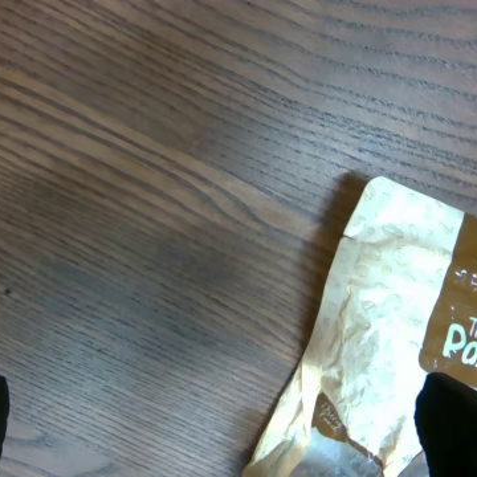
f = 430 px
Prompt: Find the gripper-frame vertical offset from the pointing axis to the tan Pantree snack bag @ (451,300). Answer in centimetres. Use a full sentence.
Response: The up/down offset of the tan Pantree snack bag @ (451,300) from the tool axis, in the gripper's own frame, is 2.6 centimetres down.

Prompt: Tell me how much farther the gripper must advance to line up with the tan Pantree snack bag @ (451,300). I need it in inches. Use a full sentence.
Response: Along the tool axis, the tan Pantree snack bag @ (451,300) sits beyond the tool tip by 2.9 inches.

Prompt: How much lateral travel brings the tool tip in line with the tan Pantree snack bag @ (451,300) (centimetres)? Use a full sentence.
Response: For the fingers to line up with the tan Pantree snack bag @ (451,300), the hand should shift 9.9 centimetres right.

